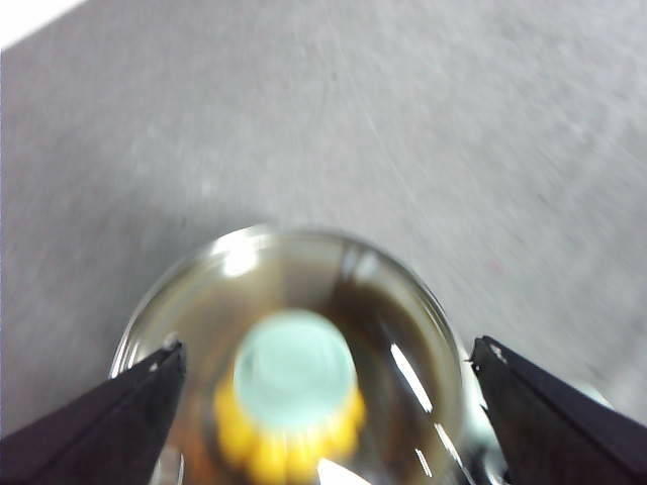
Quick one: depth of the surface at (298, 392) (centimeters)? 16.6 cm
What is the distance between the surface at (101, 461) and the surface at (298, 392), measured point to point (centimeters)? 8.7 cm
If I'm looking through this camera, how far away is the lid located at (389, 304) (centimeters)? 22.5 cm
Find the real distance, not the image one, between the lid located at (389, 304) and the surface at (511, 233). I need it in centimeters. 22.8 cm
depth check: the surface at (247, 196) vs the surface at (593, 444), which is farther the surface at (247, 196)
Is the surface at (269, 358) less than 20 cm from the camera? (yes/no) yes
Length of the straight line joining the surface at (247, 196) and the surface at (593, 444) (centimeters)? 36.3 cm
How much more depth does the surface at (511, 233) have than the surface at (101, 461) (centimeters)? 32.1 cm
